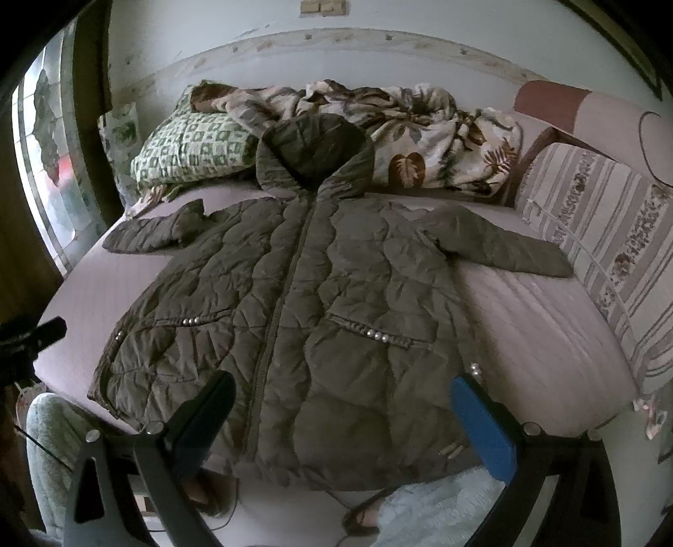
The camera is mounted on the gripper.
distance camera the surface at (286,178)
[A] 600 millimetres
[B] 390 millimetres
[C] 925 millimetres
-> [A]
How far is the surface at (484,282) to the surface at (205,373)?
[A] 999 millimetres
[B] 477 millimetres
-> [B]
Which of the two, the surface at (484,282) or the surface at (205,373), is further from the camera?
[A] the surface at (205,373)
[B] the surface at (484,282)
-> [B]
